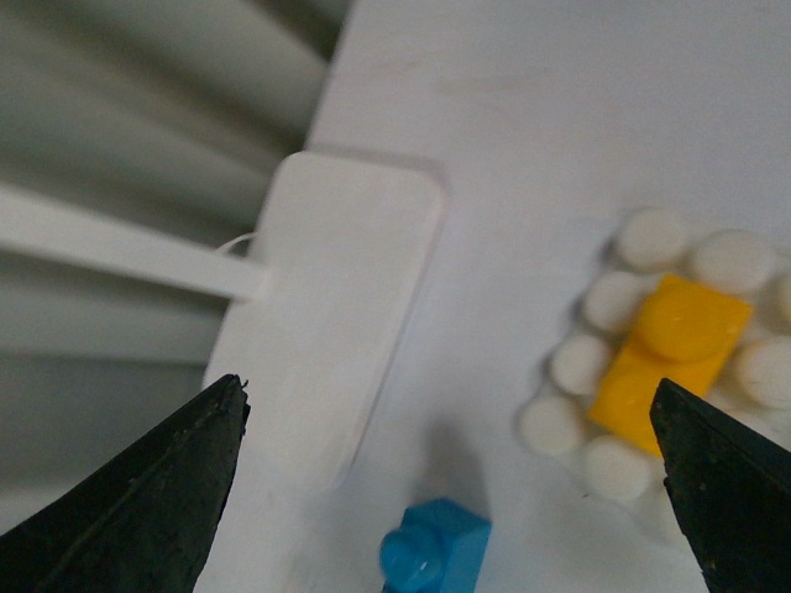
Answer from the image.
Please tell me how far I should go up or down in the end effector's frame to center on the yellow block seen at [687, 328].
down 0.03 m
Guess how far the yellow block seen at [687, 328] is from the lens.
0.19 m
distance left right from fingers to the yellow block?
right 0.10 m
